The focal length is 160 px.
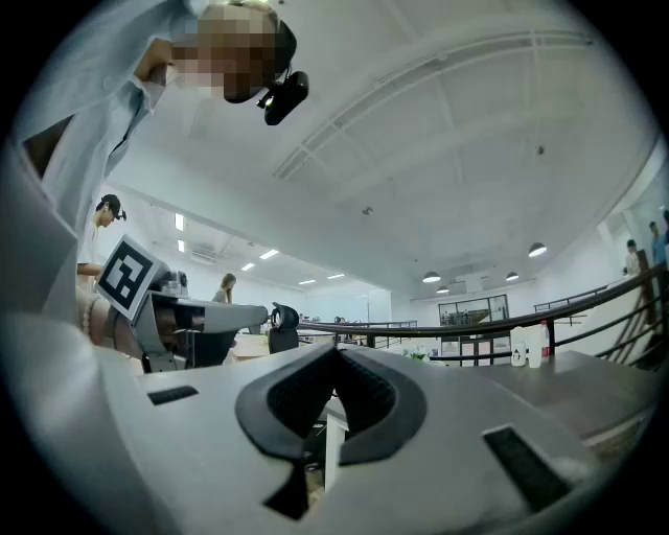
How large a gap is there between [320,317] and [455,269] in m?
6.082

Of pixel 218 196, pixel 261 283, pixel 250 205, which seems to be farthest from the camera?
pixel 261 283

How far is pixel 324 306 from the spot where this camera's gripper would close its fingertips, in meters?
6.725

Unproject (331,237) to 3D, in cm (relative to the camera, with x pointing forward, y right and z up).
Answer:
(344.4, -9.6, 60.0)

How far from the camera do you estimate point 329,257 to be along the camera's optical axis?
3.370 metres

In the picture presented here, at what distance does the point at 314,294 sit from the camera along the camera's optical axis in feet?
23.205

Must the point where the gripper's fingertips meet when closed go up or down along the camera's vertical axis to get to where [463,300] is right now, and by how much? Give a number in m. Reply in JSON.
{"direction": "down", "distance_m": 1.404}

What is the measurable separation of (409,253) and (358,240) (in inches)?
94.42

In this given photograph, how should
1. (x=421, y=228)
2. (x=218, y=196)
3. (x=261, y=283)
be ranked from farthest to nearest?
(x=261, y=283), (x=421, y=228), (x=218, y=196)

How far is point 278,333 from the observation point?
939mm

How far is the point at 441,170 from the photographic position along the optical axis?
94.80 inches

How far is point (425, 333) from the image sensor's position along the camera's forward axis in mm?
1057

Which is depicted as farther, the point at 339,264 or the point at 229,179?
the point at 339,264

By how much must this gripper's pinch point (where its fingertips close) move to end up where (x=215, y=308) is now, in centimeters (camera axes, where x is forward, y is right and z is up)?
(3.3, -12.0, 0.7)

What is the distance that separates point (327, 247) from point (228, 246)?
14.824 feet

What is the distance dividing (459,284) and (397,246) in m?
3.456

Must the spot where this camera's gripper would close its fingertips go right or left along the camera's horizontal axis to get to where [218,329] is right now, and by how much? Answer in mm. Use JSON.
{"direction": "left", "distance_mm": 118}

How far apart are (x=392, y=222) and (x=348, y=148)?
7.494 ft

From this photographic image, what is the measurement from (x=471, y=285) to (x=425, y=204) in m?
4.452

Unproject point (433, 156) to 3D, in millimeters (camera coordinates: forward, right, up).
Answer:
(2155, 1670, 1875)

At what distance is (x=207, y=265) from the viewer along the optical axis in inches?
229.00

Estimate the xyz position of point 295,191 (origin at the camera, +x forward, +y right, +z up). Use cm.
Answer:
(285.5, -79.3, 142.0)

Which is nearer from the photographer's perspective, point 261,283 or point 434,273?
point 434,273

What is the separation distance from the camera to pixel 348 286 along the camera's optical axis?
20.846 ft

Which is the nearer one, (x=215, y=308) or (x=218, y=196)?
(x=215, y=308)

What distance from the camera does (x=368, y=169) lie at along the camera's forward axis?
2606mm

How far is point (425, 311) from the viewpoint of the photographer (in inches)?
245.20
